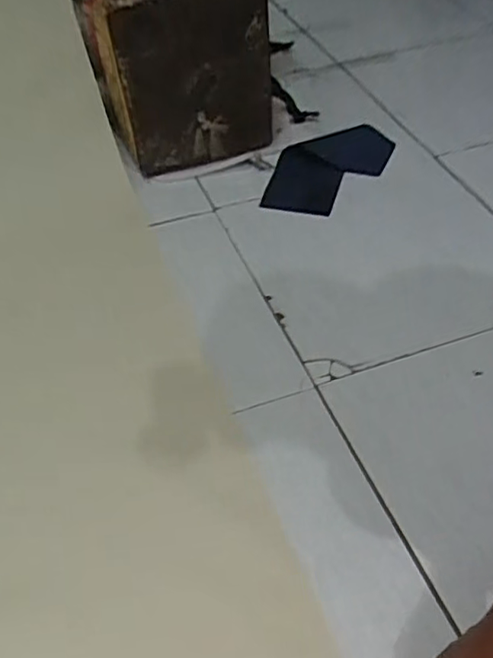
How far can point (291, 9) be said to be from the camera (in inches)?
59.18

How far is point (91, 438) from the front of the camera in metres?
0.65

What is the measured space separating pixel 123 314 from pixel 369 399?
36.7 cm

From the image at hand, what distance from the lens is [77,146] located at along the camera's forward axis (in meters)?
0.99

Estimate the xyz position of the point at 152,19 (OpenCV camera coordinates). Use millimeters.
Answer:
(-121, -404, 921)

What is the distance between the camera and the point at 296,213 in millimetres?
964

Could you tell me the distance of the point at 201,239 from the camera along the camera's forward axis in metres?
0.93

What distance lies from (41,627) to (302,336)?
0.45 m

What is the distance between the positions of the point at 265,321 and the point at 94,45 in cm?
50.8

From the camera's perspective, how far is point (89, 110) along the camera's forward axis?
100.8cm

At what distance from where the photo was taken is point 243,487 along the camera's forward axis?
23.41 inches

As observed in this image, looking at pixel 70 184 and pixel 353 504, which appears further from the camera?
pixel 70 184

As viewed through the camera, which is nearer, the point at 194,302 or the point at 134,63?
the point at 194,302

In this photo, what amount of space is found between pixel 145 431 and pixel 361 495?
25.2 cm

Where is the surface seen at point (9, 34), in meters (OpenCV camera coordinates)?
(-0.326, -0.394, 0.962)

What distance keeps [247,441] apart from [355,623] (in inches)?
9.34

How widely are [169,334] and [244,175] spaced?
0.38 m

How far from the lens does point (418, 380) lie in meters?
0.69

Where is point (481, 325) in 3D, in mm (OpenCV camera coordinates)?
(316, -1, 766)

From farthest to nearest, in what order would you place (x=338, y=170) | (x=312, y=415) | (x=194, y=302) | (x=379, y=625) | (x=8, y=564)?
(x=338, y=170) → (x=194, y=302) → (x=312, y=415) → (x=8, y=564) → (x=379, y=625)

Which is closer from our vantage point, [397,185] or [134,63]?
[134,63]

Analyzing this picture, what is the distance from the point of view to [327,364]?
28.51 inches

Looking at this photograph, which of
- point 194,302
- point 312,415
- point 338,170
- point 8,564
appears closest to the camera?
point 8,564
